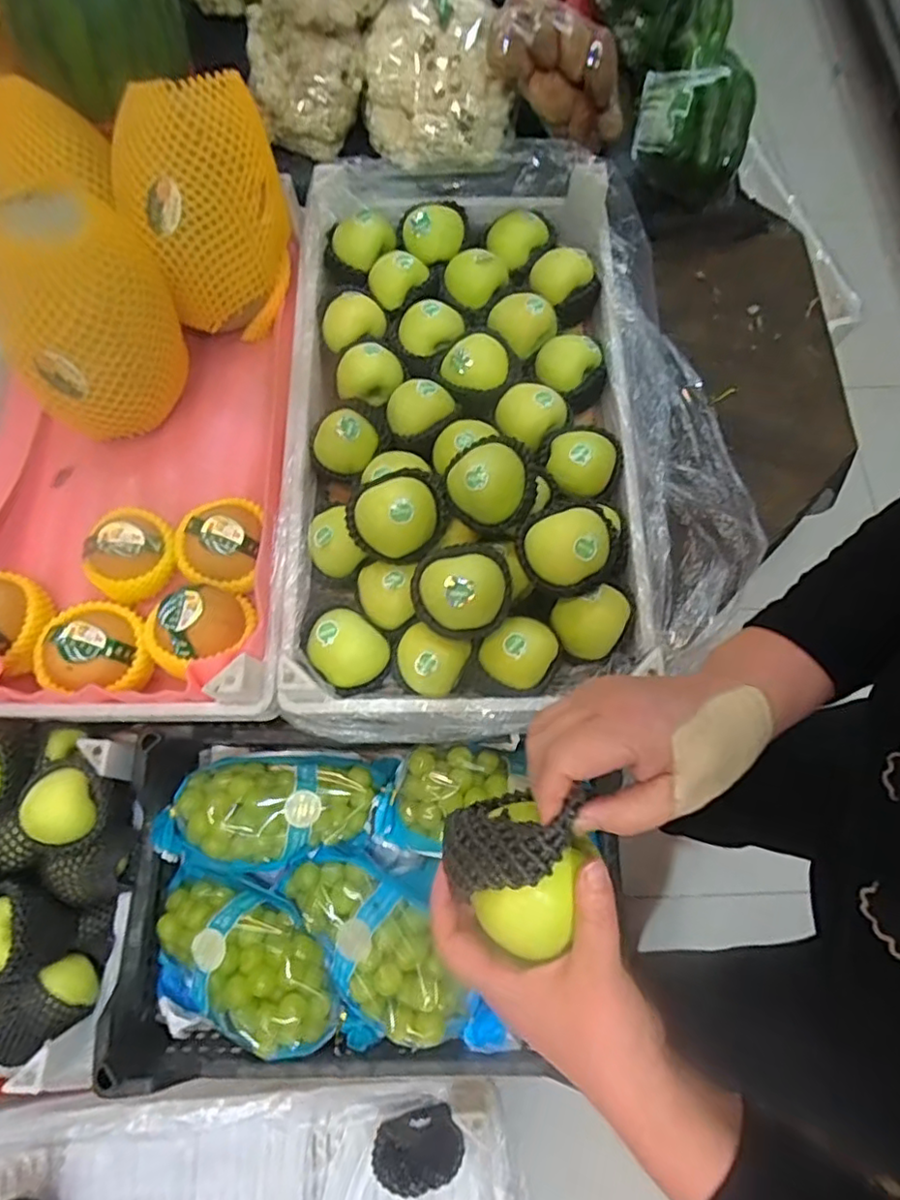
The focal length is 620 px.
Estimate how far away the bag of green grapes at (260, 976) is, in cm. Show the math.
Edges: (257, 888), (257, 1058)
Physical span ≈ 17.8 cm
Span in pixels = 1058 − 888 = 170 px
Distance = focal length × physical span / span in pixels = 620 × 17.8 / 170 = 64.9 cm
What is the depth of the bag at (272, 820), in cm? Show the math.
Edges: (158, 814), (372, 812)
Physical span ≈ 23.8 cm
Span in pixels = √((372 − 158)² + (814 − 812)²) = 214 px
Distance = focal length × physical span / span in pixels = 620 × 23.8 / 214 = 69.0 cm
